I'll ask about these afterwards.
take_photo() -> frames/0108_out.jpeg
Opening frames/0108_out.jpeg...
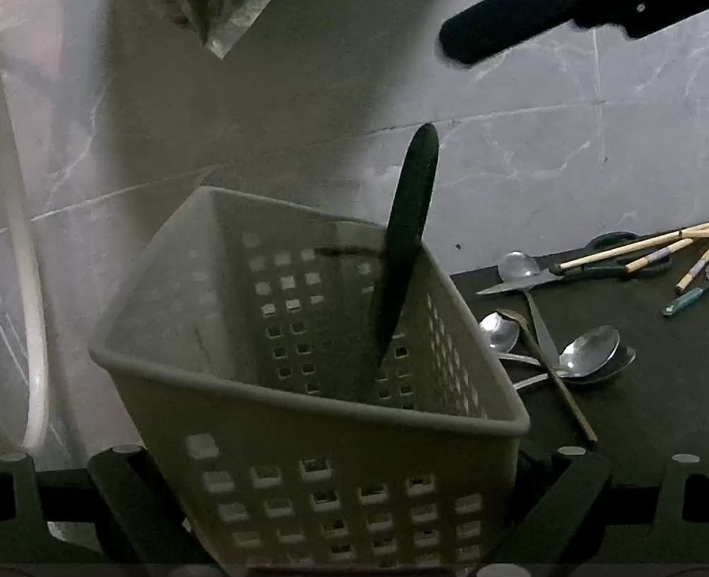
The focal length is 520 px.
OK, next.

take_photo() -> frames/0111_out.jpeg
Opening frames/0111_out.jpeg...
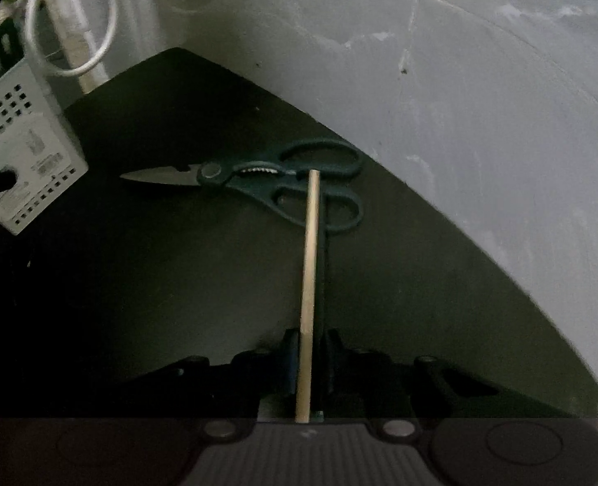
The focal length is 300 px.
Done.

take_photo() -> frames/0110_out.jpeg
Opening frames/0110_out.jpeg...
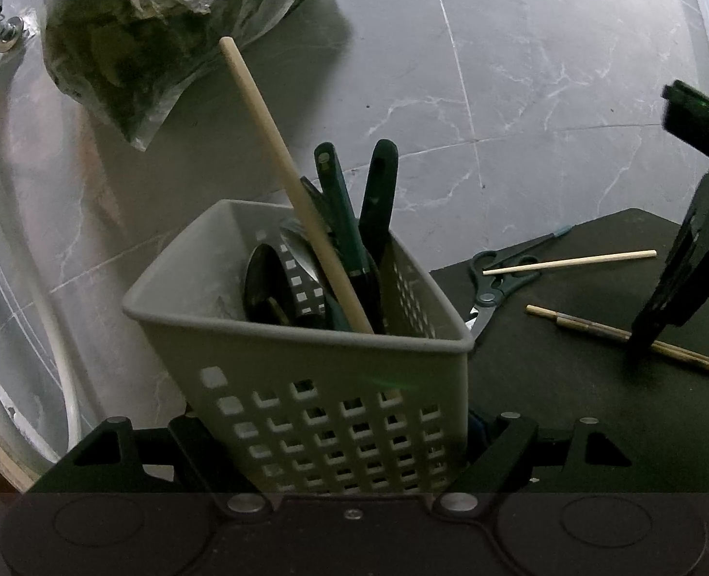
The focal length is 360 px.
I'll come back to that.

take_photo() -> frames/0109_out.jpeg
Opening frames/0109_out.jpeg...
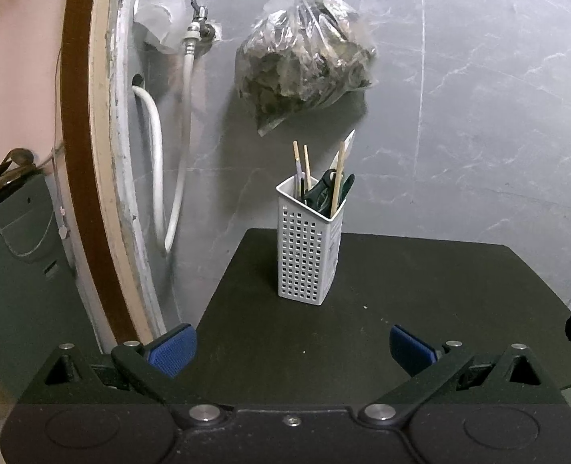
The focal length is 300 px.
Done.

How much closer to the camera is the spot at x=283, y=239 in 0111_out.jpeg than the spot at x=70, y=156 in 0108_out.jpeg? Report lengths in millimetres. 182
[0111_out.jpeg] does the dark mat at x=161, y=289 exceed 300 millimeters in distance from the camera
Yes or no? no
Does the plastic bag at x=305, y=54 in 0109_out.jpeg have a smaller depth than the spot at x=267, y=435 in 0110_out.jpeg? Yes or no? no
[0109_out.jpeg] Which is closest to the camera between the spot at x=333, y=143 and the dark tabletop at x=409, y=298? dark tabletop at x=409, y=298
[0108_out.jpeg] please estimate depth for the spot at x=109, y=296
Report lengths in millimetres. 445
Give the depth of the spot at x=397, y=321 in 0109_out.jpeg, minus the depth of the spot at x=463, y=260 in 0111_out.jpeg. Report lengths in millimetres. 196
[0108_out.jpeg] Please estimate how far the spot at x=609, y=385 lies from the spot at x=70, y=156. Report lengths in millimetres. 442
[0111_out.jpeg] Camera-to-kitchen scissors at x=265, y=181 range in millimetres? 217
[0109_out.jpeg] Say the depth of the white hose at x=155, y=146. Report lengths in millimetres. 495
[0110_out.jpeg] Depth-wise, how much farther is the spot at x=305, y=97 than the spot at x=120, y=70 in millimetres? 160
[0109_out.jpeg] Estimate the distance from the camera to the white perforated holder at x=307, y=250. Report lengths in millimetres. 409
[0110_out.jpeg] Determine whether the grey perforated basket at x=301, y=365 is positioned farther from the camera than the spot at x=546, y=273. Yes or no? no
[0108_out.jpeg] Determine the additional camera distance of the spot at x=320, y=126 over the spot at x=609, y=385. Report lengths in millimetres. 111
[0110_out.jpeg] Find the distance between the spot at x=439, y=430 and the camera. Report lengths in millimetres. 94
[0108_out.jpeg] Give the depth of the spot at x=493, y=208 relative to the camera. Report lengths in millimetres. 452
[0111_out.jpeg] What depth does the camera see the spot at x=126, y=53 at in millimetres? 487
